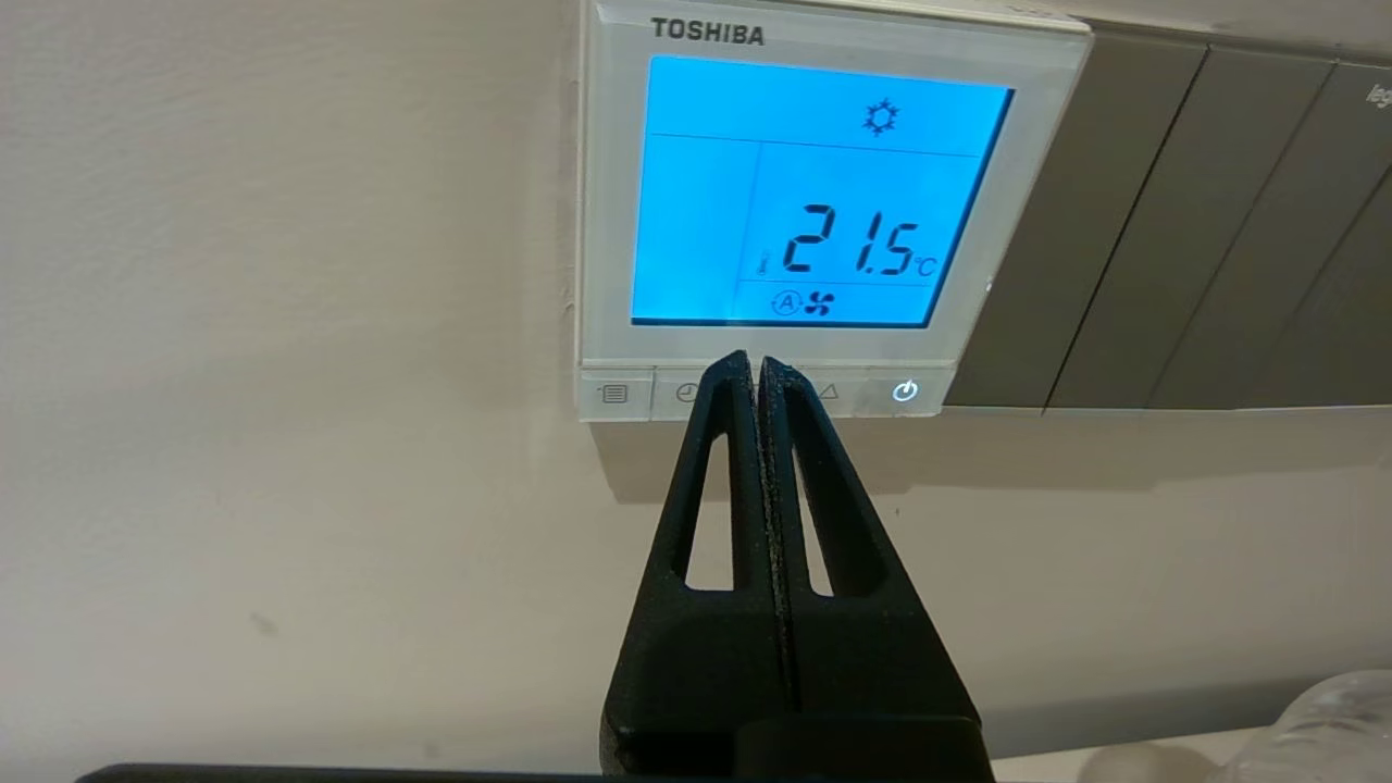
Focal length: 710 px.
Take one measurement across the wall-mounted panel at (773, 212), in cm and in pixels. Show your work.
Real size: about 8.6 cm
Opposite edges: (576, 212), (1022, 212)
Apparent size = 1022 - 576 = 446 px
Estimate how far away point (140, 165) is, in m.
0.126
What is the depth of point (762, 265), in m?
0.137
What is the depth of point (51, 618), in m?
0.191
